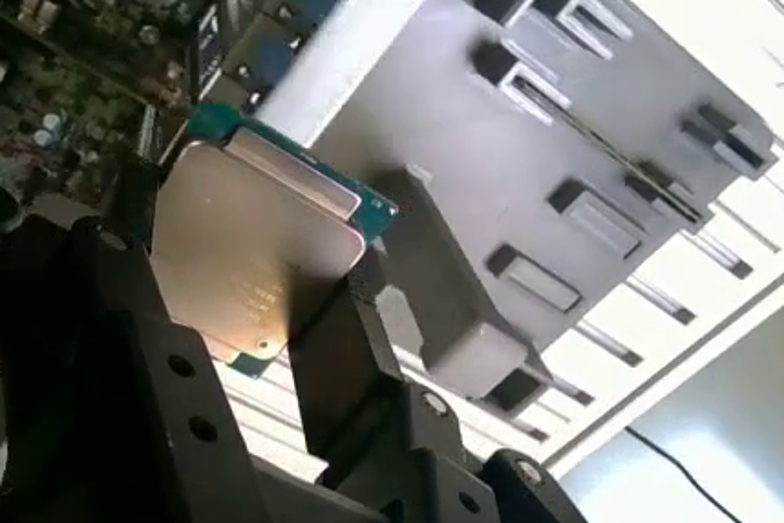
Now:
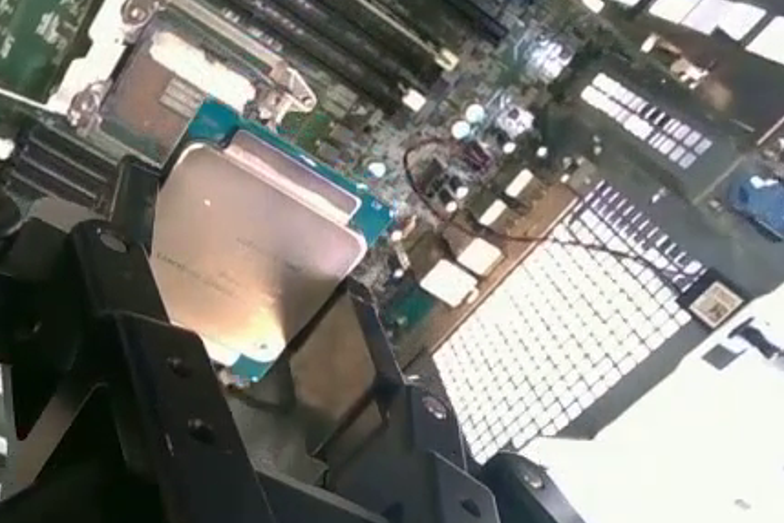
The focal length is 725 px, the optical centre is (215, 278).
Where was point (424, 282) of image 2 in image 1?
hidden
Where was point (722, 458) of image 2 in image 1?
hidden
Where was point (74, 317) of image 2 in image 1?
on the gripper
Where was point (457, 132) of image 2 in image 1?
[40, 141]
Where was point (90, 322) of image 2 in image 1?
on the gripper
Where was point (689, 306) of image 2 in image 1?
hidden
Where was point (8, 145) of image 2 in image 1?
out of view
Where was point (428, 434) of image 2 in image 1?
on the gripper
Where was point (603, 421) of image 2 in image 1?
hidden
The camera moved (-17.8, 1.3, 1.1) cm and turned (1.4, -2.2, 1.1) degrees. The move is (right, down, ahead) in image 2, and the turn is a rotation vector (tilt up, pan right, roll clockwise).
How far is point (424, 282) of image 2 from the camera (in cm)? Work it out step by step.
In image 1: hidden, so can't triangulate
Depth by eye ≈ 34.2 cm
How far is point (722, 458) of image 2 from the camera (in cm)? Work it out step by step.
In image 1: hidden, so can't triangulate
Depth by eye ≈ 47.9 cm
